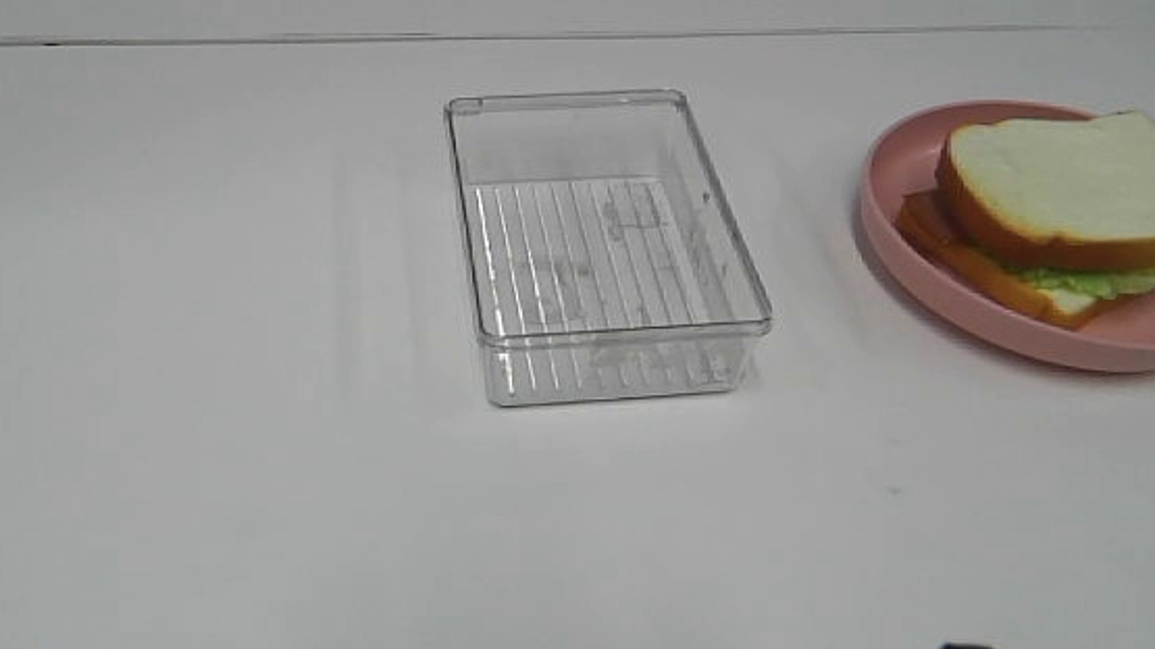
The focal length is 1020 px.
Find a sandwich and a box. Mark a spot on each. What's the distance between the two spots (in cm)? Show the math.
Sandwich: pixel (1060, 206), depth ≈ 50.7 cm
Box: pixel (602, 240), depth ≈ 56.5 cm
Offset across the image ≈ 21.8 cm
Depth offset = 56.5 - 50.7 = 5.8 cm
Total distance = √(offset across the image² + depth offset²) = √(21.8² + 5.8²) = 22.6 cm
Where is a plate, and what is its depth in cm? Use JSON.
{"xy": [977, 292], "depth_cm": 53.8}
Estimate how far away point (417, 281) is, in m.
0.538
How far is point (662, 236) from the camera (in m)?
0.569
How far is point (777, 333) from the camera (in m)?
0.524
